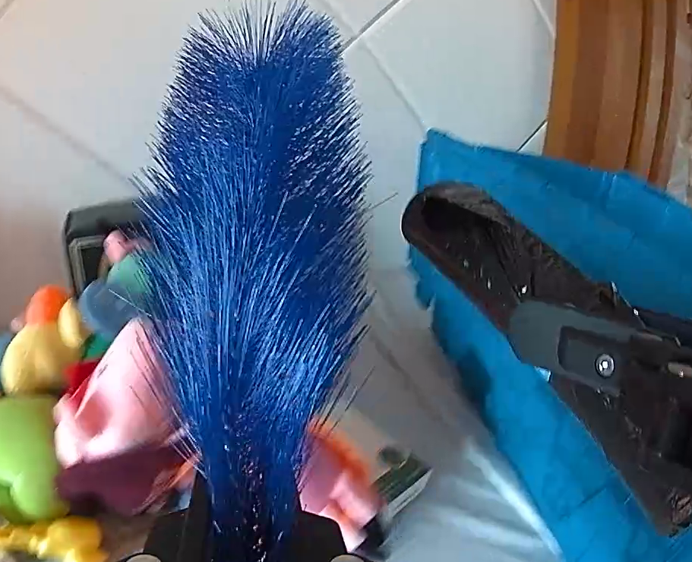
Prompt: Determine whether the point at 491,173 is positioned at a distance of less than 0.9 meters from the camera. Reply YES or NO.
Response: YES

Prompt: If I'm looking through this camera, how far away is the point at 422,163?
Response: 612 millimeters

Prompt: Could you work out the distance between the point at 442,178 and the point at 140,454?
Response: 453 millimeters

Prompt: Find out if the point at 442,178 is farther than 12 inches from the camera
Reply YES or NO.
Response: YES

